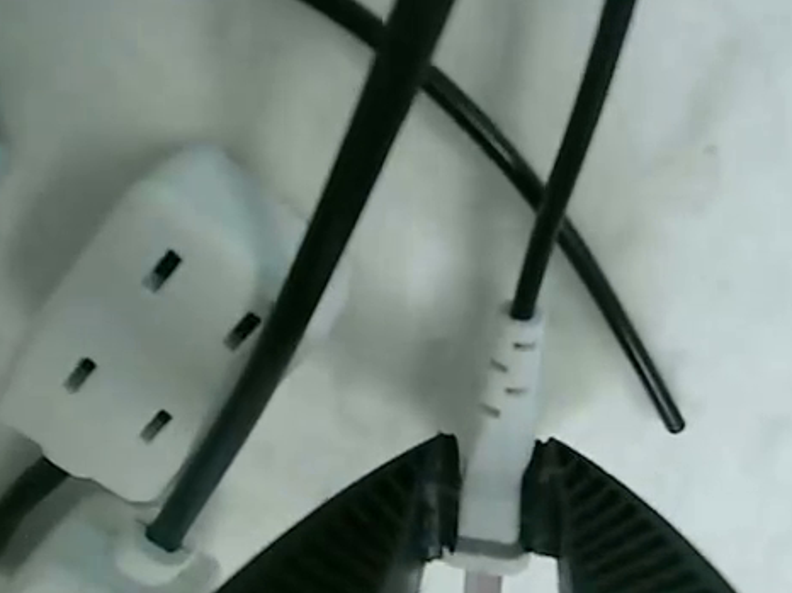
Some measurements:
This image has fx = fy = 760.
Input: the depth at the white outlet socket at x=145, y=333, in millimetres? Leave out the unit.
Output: 107
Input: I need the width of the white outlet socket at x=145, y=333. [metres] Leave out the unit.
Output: 0.026
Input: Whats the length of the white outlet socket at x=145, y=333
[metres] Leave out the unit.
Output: 0.052
